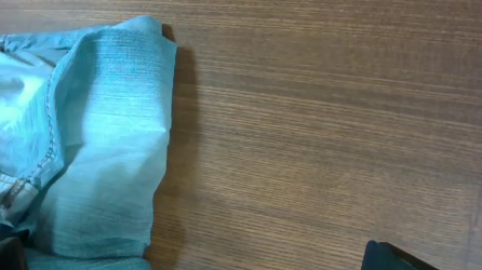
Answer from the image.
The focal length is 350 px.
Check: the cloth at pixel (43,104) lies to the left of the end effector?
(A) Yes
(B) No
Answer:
A
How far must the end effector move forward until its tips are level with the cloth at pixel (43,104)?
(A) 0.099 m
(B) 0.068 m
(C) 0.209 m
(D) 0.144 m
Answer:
C
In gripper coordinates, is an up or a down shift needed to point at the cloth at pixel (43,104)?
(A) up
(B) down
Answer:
B
